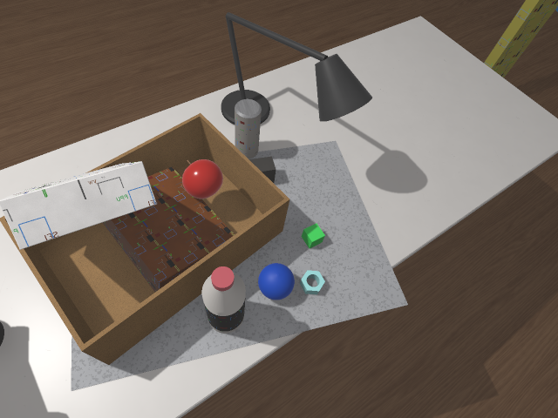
What's the camera's distance to the cube at [313, 235]? A rough figure will do.
=> 71 centimeters.
Measure the straight-line distance from the cube at [313, 235] to the can at [248, 127]. A rough figure will do.
=> 25 centimeters.
the depth at the can at [248, 127]? A rough figure will do.
=> 74 centimeters.
Tell me how much more distant the box at [168, 231] is than the bottle at [224, 300]. A rough figure will do.
=> 13 centimeters.
